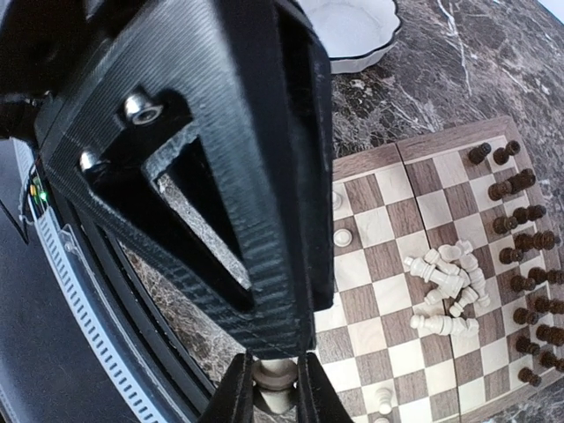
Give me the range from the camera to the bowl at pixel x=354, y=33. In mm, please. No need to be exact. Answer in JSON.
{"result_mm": 303}
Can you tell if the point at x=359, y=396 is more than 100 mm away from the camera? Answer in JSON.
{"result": true}
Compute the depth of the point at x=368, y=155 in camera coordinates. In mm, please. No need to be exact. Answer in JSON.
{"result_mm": 263}
